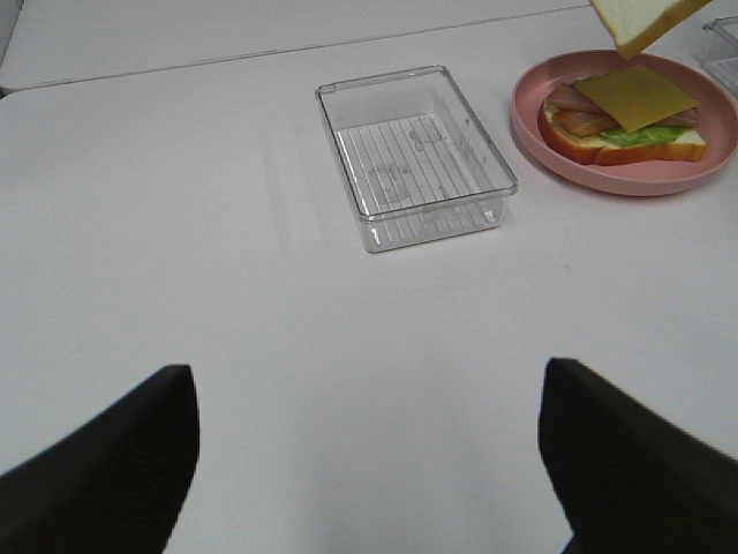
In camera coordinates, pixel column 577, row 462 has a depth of 4.1 inches.
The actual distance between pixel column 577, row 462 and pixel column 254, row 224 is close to 16.8 inches.
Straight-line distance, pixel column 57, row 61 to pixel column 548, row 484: 27.4 inches.
